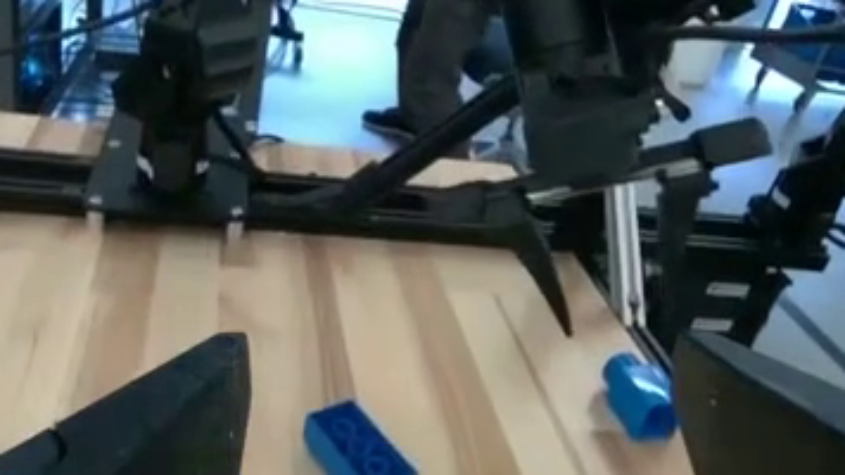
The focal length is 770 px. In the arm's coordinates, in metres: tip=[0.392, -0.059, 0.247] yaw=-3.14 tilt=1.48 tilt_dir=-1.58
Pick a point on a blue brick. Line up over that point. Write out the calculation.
Blue brick: at (359, 457)
Going straight down, the gripper lands: below the image
Offset right in the image ≈ 0.002 m
Offset up in the image ≈ 0.230 m
Image right, in the arm's axes = (cos(yaw), sin(yaw)) = (cos(-3.14), sin(-3.14)) = (-1.000, -0.002)
Image up, in the arm's axes = (-sin(yaw), cos(yaw)) = (0.002, -1.000)
Move = offset right * image right + offset up * image up = 0.002 * (-1.000, -0.002) + 0.230 * (0.002, -1.000) = (-0.002, -0.230) m
Target = tip + move = (0.392, -0.059) + (-0.002, -0.230) = (0.390, -0.289) m
Distance to move = sqrt((-0.002)^2 + (-0.230)^2) = 0.230 m
Lined up before moving (within 0.02 m)? 0.230 >= 0.02, so no
